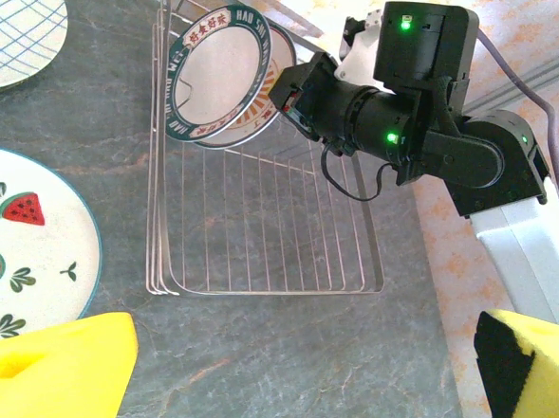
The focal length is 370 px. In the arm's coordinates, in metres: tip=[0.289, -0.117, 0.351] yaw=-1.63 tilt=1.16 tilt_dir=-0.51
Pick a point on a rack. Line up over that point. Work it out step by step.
Rack: pixel (267, 291)
Where the gripper would land: (21, 381)
Gap right in the picture ≈ 0.248 m
Gap up in the picture ≈ 0.120 m
Picture right, in the arm's axes = (cos(yaw), sin(yaw)) = (cos(-1.63), sin(-1.63)) = (-0.059, -0.998)
Picture up, in the arm's axes = (-sin(yaw), cos(yaw)) = (0.998, -0.059)
Move = gap right × picture right + gap up × picture up = 0.248 × (-0.059, -0.998) + 0.120 × (0.998, -0.059) = (0.105, -0.255) m
Target = tip + move = (0.289, -0.117) + (0.105, -0.255) = (0.394, -0.372) m
Length of the move = √(0.105² + (-0.255)²) = 0.276 m
Lined up before the move (within 0.02 m)? 0.276 ≥ 0.02, so no
